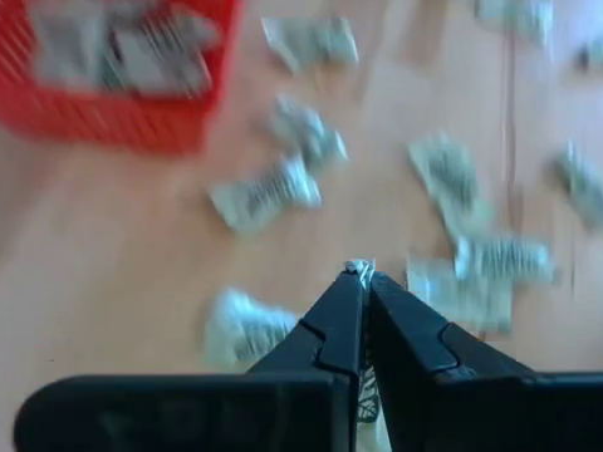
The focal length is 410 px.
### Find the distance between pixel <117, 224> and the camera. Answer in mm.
197

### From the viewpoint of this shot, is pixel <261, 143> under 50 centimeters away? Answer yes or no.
yes

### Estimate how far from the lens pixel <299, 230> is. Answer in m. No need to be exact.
0.21

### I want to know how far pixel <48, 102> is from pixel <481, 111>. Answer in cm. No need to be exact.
24

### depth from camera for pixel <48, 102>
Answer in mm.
164

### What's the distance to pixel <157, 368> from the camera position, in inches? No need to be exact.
7

